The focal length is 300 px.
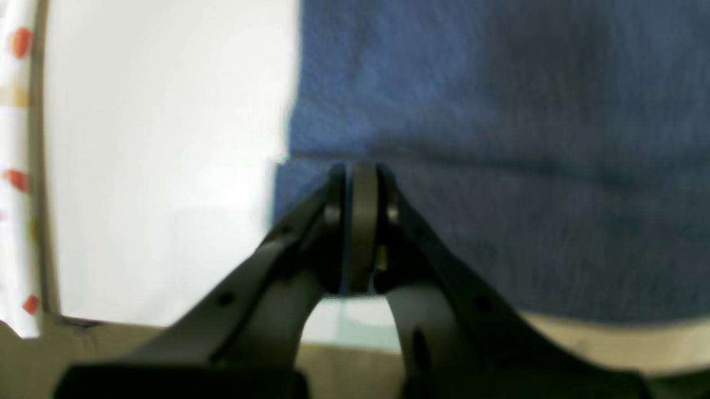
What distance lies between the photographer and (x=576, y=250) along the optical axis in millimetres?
155

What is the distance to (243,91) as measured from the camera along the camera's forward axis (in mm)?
142

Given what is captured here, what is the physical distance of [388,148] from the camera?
0.480 feet

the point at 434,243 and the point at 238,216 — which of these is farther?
the point at 238,216

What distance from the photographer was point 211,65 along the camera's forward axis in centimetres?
14.0

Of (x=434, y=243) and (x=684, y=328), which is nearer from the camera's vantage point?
(x=434, y=243)

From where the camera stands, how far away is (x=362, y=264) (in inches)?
3.81

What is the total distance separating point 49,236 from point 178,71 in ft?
0.370

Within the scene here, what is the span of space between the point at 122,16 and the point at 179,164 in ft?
0.226

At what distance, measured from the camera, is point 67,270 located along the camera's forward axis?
0.159m

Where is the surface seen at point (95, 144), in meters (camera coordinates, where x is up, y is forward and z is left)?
(0.029, 0.147, 0.131)

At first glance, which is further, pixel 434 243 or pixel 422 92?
pixel 422 92

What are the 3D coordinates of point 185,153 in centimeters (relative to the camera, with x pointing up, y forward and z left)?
(2.4, 14.7, 8.6)

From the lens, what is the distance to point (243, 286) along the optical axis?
6.6 cm

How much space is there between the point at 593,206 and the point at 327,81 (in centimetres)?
14.6

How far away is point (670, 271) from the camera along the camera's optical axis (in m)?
0.155

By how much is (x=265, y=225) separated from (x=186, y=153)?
0.052 meters
